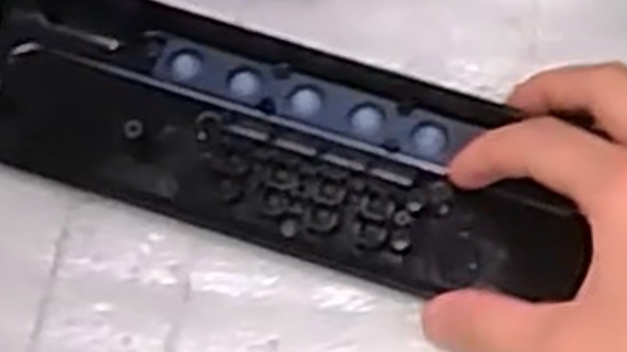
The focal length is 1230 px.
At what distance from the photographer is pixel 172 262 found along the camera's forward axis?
15.57 inches

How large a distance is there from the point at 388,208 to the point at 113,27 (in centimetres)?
11.4

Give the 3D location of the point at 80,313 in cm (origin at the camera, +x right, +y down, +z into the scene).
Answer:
(-7.3, 4.3, 39.1)

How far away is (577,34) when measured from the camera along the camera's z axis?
42.9cm

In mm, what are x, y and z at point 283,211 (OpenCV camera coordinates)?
(-10, 12, 397)

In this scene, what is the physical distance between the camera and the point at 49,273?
1.309 ft

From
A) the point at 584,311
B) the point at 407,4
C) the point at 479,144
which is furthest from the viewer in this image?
the point at 407,4

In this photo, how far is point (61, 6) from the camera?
0.43 m

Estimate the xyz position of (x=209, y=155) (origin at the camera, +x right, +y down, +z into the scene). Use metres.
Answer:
(-0.034, -0.007, 0.409)

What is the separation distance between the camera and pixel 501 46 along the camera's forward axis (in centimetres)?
42.8

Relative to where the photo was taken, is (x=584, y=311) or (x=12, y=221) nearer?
(x=584, y=311)

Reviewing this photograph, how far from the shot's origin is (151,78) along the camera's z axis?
42.3 cm

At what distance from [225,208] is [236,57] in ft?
0.18

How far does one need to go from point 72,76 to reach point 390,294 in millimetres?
134

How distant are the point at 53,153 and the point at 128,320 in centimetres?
6.3

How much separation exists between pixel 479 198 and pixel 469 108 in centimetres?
3.0

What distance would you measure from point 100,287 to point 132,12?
0.313 ft

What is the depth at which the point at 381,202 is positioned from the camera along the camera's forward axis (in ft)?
1.30

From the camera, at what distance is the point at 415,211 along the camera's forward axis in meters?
0.39

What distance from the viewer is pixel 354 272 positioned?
38.8 centimetres

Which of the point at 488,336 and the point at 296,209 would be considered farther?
the point at 296,209

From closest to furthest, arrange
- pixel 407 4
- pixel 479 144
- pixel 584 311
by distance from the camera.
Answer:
pixel 584 311 < pixel 479 144 < pixel 407 4
